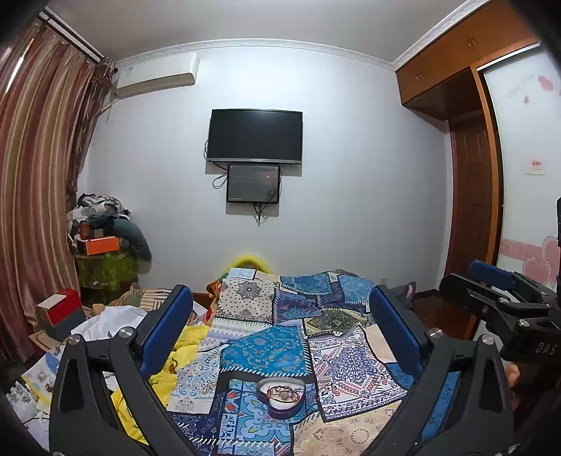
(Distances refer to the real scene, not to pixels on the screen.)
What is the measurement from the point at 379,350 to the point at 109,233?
171.2cm

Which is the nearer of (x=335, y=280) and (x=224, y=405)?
(x=224, y=405)

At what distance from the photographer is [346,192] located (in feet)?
5.669

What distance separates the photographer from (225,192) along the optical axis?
5.371 feet

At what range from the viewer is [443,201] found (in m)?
1.845

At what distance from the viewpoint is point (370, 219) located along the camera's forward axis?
5.827 ft

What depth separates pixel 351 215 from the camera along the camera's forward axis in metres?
1.755

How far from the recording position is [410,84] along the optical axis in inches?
57.77

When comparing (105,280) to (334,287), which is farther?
(105,280)

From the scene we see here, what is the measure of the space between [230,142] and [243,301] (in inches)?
47.36

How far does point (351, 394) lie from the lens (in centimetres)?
30.7

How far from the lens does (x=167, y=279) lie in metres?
1.658

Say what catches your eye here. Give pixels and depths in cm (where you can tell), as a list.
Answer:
- orange box (102,246): 111.4 cm
- wardrobe (470,175)
- purple heart-shaped box (281,396): 32.3 cm
- patchwork bed cover (267,347): 50.6 cm

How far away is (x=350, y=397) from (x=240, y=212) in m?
1.506

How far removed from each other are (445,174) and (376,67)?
1.376 meters

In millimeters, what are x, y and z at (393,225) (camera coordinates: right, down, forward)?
(1043, -5, 1808)

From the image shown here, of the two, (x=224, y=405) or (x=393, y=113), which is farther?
(x=393, y=113)

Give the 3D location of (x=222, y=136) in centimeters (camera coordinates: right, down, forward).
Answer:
(-45.2, -68.9, 151.6)
